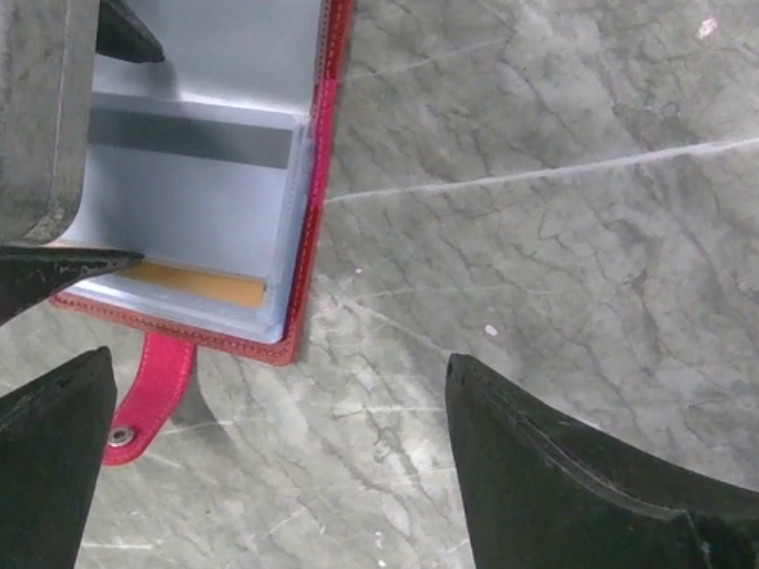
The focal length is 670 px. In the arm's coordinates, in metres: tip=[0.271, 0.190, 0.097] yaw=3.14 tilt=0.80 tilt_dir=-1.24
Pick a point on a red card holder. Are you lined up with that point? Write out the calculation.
Red card holder: at (174, 339)
Where the gripper would land, going straight down: (366, 307)
Gap right in the image ≈ -0.074 m
Gap up in the image ≈ -0.016 m
Image right, in the arm's axes = (cos(yaw), sin(yaw)) = (cos(3.14), sin(3.14)) = (-1.000, 0.002)
Image up, in the arm's axes = (-sin(yaw), cos(yaw)) = (-0.002, -1.000)
Move = gap right * image right + gap up * image up = -0.074 * (-1.000, 0.002) + (-0.016) * (-0.002, -1.000) = (0.074, 0.016) m
Target = tip + move = (0.271, 0.190) + (0.074, 0.016) = (0.345, 0.206) m
Length of the move = sqrt(0.074^2 + 0.016^2) = 0.076 m
Lined up (within 0.02 m)? 0.076 >= 0.02, so no
